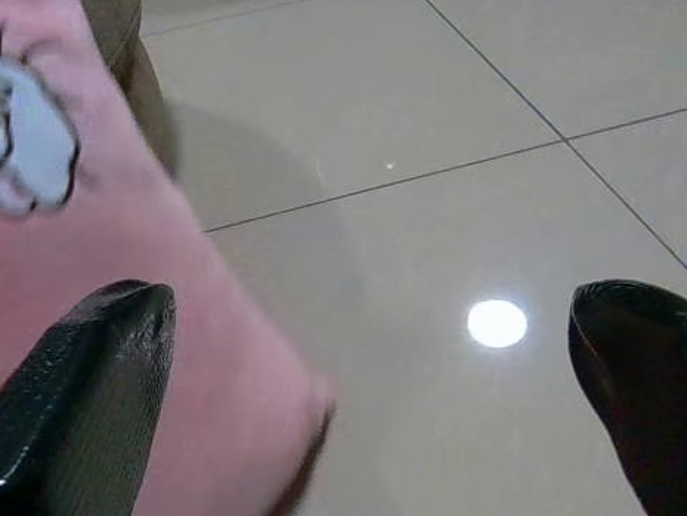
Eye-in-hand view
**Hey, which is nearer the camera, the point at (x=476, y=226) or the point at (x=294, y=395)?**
The point at (x=294, y=395)

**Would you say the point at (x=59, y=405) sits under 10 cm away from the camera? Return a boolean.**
True

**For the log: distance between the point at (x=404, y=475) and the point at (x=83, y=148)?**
About 32.5 cm

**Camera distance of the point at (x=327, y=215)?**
About 67.3 cm

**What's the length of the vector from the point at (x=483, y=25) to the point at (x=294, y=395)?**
About 72.4 cm

